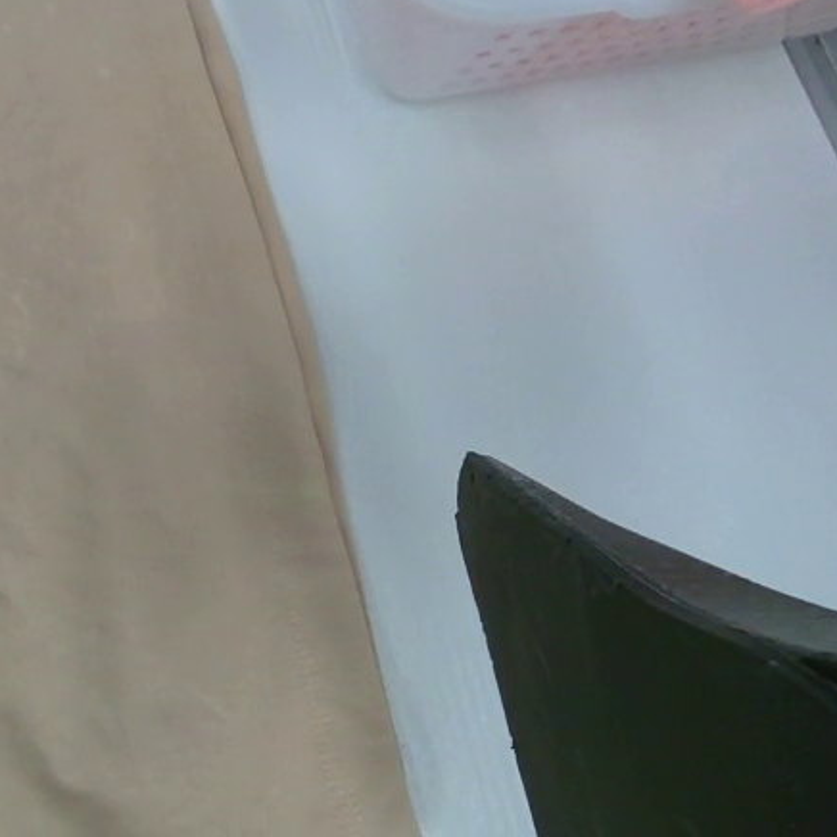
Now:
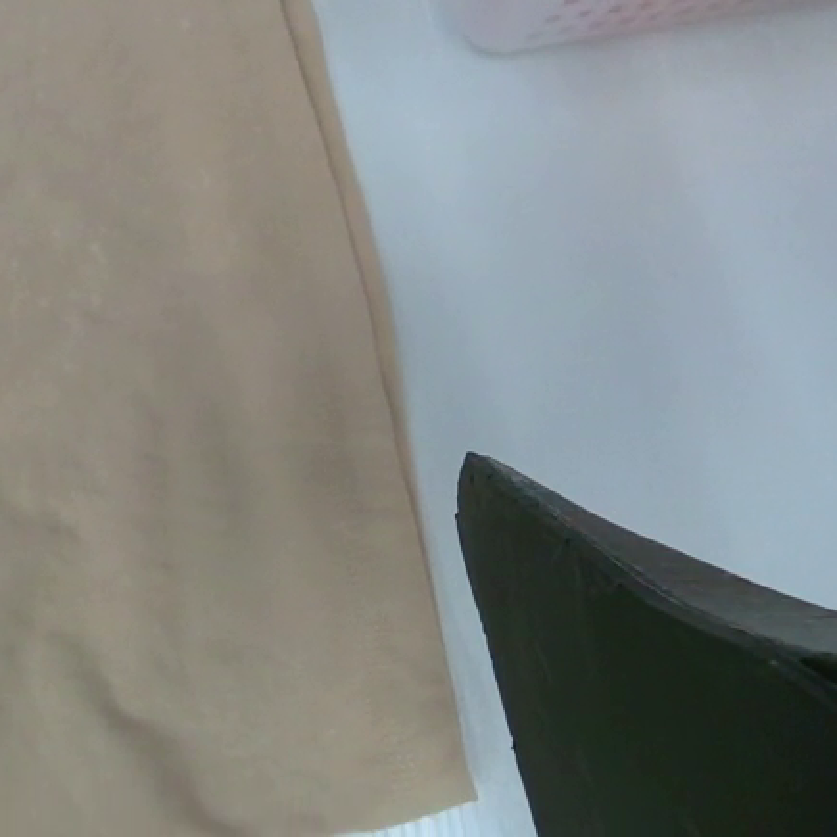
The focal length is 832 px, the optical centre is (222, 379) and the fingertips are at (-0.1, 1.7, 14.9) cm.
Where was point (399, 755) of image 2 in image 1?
[346, 808]
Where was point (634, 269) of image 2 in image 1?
[548, 308]
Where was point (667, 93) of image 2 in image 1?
[572, 139]
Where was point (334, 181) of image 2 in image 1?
[259, 227]
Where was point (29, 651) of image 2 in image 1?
out of view
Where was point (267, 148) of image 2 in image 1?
[191, 196]
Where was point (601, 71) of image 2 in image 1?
[511, 119]
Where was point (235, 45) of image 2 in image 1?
[156, 93]
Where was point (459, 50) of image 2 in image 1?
[376, 97]
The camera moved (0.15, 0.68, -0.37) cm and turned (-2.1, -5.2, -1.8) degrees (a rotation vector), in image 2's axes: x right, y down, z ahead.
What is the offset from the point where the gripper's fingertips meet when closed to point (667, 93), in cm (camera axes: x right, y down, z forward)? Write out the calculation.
Match in image 1: (572, 139)
Lens distortion: small, but the shift is too small to rely on once the turn is undone
Depth by eye ≈ 29.6 cm
Right of the camera ≈ 16.0 cm
Down from the camera ≈ -10.3 cm
Offset = (right, down, depth) − fingertips = (16.0, -10.3, 29.6) − (-0.1, 1.7, 14.9) = (16.1, -12.0, 14.7) cm
Between the fingers? no
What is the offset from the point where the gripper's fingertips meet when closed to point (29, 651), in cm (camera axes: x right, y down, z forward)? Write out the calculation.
Match in image 1: out of view, so can't triangulate
Depth by eye ≈ 26.3 cm
Right of the camera = (x − centre x) × depth / focal length = (29 − 222) × 26.3 / 832 = -6.1 cm
Down from the camera = (y − centre y) × depth / focal length = (651 − 379) × 26.3 / 832 = 8.6 cm
Offset = (right, down, depth) − fingertips = (-6.1, 8.6, 26.3) − (-0.1, 1.7, 14.9) = (-6.0, 6.9, 11.4) cm
Between the fingers? no
